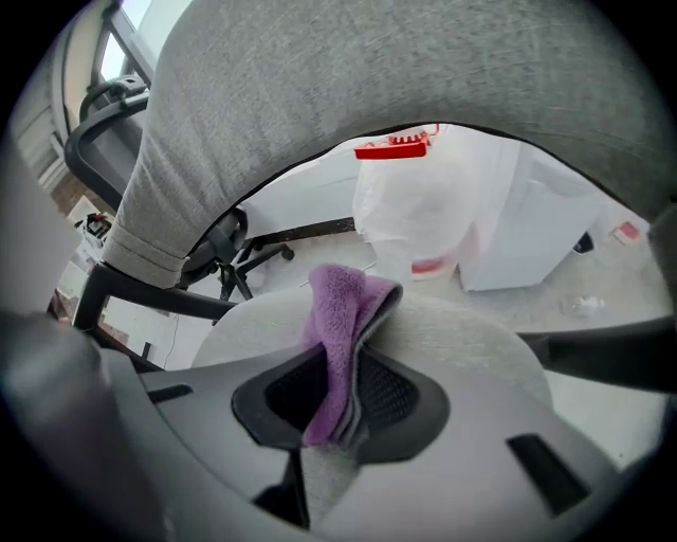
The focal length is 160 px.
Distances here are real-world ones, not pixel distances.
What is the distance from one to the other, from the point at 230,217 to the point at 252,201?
10.61 inches

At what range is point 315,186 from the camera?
2.083ft

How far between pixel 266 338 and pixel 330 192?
2.076 feet

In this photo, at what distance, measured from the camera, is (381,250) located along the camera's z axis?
1.302 ft

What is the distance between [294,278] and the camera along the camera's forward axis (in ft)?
2.720

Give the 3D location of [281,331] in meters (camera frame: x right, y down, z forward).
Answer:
(-0.062, 0.067, 0.151)

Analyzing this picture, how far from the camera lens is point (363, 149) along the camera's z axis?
0.202 m

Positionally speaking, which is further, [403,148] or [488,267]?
[488,267]

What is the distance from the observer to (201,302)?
211 mm

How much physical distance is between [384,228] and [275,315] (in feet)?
0.763

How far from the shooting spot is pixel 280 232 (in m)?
0.957

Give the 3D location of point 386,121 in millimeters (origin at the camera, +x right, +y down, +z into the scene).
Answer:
(33, -109, 93)

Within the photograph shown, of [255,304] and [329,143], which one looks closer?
[329,143]

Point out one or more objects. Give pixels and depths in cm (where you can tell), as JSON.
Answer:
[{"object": "seat", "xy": [464, 348]}, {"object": "cloth", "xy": [345, 327], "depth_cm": 9.5}]

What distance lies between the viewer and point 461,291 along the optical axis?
0.457 meters

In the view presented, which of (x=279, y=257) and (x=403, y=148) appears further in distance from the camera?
(x=279, y=257)

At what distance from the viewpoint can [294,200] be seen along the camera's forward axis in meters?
0.720

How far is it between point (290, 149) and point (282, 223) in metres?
0.812
